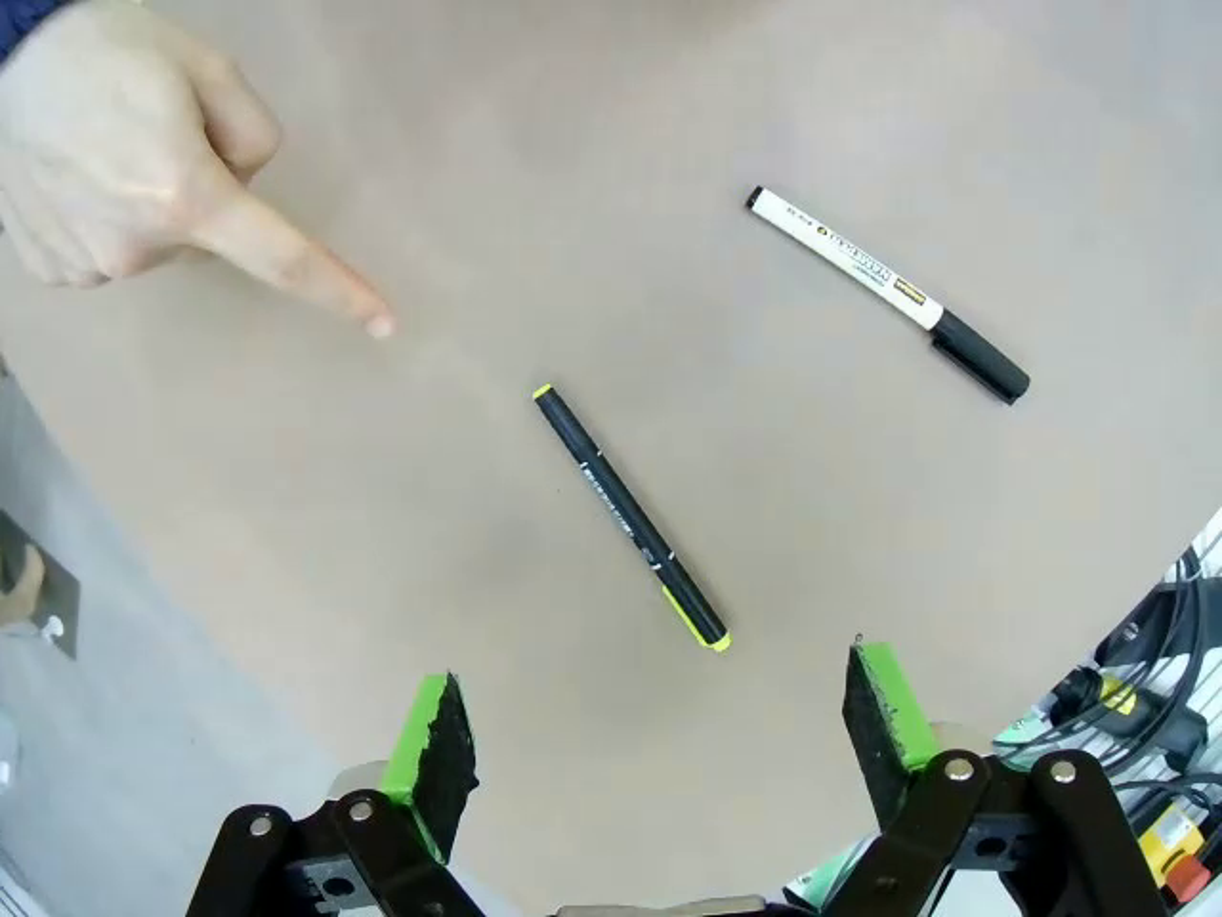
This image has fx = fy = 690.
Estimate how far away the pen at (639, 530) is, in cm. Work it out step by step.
True size ≈ 13.4 cm
Endpoints: (540, 387), (722, 650)
Apparent size = √((722 − 540)² + (650 − 387)²) = 320 px
Distance from the camera = focal length × true size / apparent size = 690 × 13.4 / 320 = 28.9 cm
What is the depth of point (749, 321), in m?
0.264
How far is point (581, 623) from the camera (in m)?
0.299
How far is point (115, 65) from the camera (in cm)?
12.2
